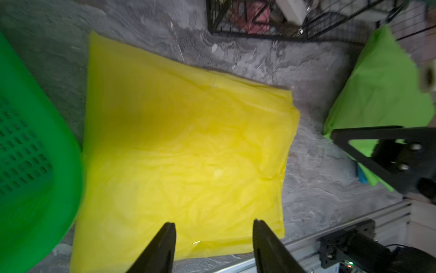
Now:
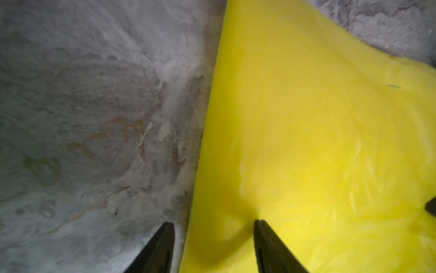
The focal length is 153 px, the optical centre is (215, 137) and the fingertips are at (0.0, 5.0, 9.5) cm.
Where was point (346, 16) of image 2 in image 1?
[271, 70]
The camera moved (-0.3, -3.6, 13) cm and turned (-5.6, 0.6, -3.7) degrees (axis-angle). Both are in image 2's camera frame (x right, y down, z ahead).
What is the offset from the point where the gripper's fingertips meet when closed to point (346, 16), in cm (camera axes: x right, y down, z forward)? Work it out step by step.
Match in image 1: (271, 70)
Lens distortion: small
With the camera's turn undone = (271, 70) rotated by (5.6, -0.6, 3.7) degrees = (277, 56)
Shift in x = 277 − 346 = -69 px
Pixels from centre = 277 − 215 = 62 px
Depth = (focal length × move right − pixels from centre × move ahead) ÷ shift = (153 × (-0.3) − 62 × 13) ÷ (-69) = (-45.9 − 806) ÷ (-69) = -851.9 ÷ (-69) = 12.3 cm
Right of the camera ≈ 10.6 cm
Down from the camera ≈ -9.2 cm
From the fingertips = (right, down, depth) − fingertips = (10.6, -9.2, 12.3) − (0.0, 5.0, 9.5) = (10.6, -14.2, 2.8) cm
Between the fingers? no
